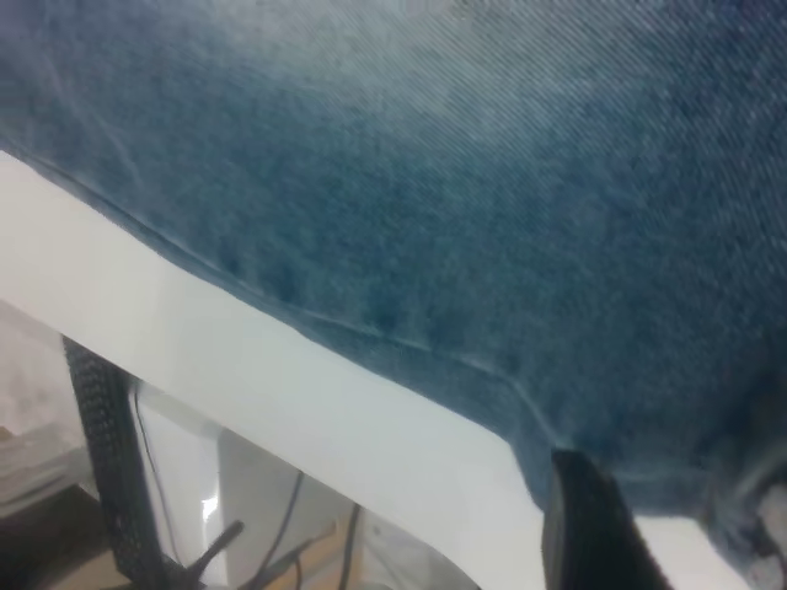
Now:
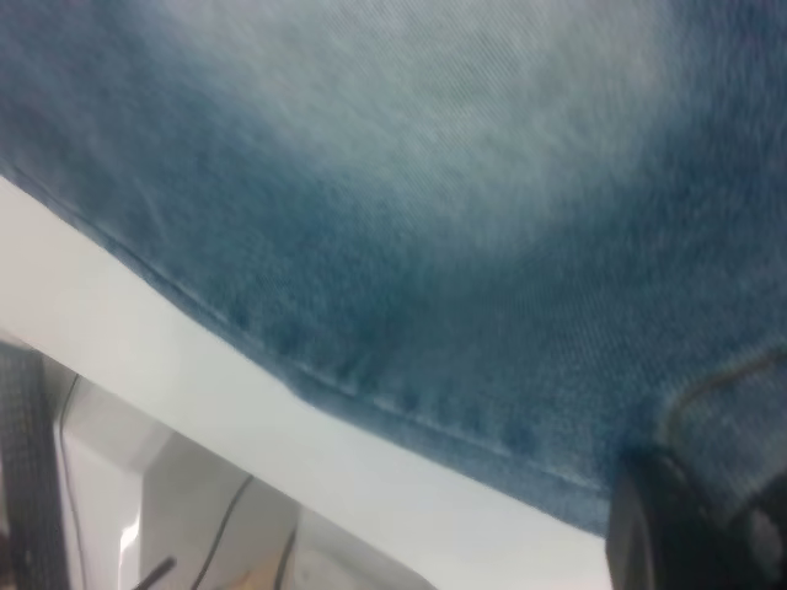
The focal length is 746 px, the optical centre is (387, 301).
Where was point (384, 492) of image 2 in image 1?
[402, 454]
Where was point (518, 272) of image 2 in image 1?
[518, 171]
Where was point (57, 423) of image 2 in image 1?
[131, 392]
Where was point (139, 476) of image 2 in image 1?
[214, 441]
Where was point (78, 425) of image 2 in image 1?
[151, 394]
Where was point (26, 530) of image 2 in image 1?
[114, 499]
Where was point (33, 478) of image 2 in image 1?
[115, 449]
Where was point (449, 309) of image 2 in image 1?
[441, 229]
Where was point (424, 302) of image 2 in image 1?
[412, 225]
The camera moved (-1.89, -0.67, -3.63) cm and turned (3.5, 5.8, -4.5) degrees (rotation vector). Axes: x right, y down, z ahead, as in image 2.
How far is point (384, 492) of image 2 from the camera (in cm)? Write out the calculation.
In image 1: (402, 454)
Lens distortion: small
Corrected for the turn = (402, 454) rotated by (-3.5, -5.8, 4.5) degrees = (312, 501)
Shift in x = 312 - 384 = -72 px
Pixels from centre = 312 - 387 = -75 px
Depth = (focal length · move right - pixels from centre · move ahead) / shift = (746 · (-1.89) - (-75) · (-3.63)) / (-72) = (-1409.94 - 272.25) / (-72) = -1682.19 / (-72) = 23.4 cm
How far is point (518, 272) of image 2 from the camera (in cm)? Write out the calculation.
In image 1: (518, 171)
Lens distortion: small
Corrected for the turn = (518, 171) rotated by (-3.5, -5.8, 4.5) degrees = (448, 226)
Shift in x = 448 - 518 = -70 px
Pixels from centre = 448 - 387 = 61 px
Depth = (focal length · move right - pixels from centre · move ahead) / shift = (746 · (-1.89) - 61 · (-3.63)) / (-70) = (-1409.94 - (-221.43)) / (-70) = -1188.51 / (-70) = 17.0 cm
